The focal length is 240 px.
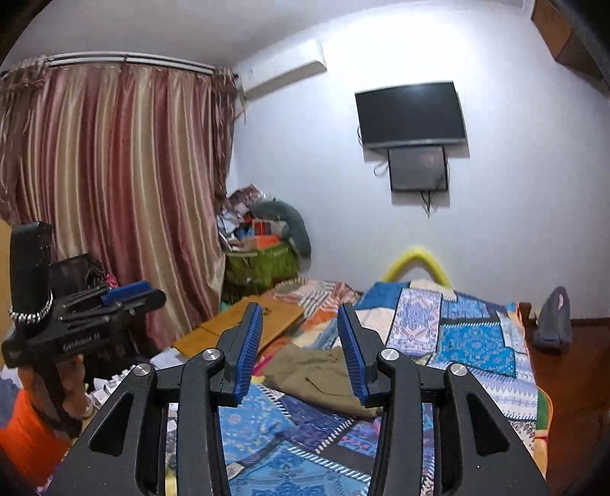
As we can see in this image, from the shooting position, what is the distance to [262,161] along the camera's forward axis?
2113mm

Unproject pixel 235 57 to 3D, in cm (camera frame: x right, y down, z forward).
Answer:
(-64.5, -201.2, 173.9)

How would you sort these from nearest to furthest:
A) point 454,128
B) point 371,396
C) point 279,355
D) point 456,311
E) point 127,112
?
point 371,396 → point 279,355 → point 456,311 → point 454,128 → point 127,112

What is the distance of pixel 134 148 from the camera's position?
1341 millimetres

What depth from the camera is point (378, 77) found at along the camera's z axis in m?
1.315

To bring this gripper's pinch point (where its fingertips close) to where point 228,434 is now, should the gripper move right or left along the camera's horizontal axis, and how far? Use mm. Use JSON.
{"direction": "left", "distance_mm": 144}

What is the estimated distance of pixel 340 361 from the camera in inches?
21.48

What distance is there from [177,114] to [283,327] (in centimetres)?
196.8

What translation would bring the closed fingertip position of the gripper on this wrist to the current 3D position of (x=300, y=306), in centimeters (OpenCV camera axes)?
(0.9, 21.3, 94.8)

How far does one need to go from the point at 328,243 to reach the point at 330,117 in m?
1.036

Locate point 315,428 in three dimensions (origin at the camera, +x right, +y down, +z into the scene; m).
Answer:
(0.034, 0.348, 0.373)

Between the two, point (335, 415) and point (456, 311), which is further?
point (456, 311)

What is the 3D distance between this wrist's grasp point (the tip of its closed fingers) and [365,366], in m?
0.061

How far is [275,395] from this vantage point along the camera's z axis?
0.477 metres

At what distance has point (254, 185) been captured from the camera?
2.228 metres

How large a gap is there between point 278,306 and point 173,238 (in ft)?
3.739

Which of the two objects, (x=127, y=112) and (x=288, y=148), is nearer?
(x=127, y=112)

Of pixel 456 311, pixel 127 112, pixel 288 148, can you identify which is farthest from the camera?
pixel 288 148

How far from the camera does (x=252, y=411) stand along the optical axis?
425mm

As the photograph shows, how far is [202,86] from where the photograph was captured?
1.803m

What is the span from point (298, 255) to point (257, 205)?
1.851 feet

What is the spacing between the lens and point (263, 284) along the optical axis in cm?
181.1

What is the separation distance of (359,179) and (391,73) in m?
0.896

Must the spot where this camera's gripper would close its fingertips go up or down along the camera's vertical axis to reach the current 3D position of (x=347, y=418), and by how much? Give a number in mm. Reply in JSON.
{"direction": "down", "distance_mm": 309}

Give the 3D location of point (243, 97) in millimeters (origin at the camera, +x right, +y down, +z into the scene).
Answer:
(-567, -1626, 2033)

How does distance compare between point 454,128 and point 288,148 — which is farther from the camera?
point 288,148

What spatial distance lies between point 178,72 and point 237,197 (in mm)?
1474
